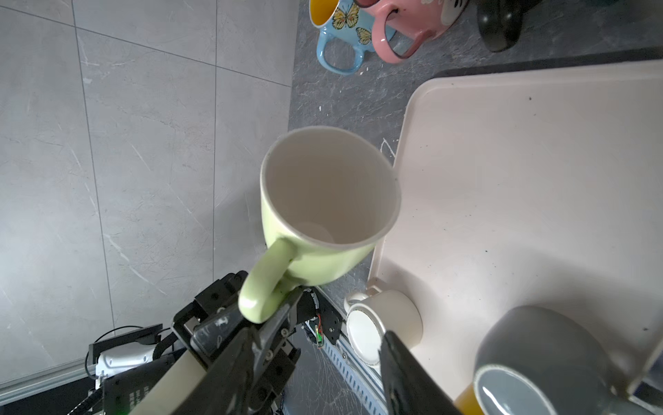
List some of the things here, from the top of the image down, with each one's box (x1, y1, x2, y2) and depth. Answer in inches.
- blue butterfly mug: [309, 0, 395, 75], 12.2 in
- white tray: [369, 61, 663, 397], 8.9 in
- white mug: [344, 286, 423, 367], 12.5 in
- gray mug: [473, 306, 651, 415], 7.0 in

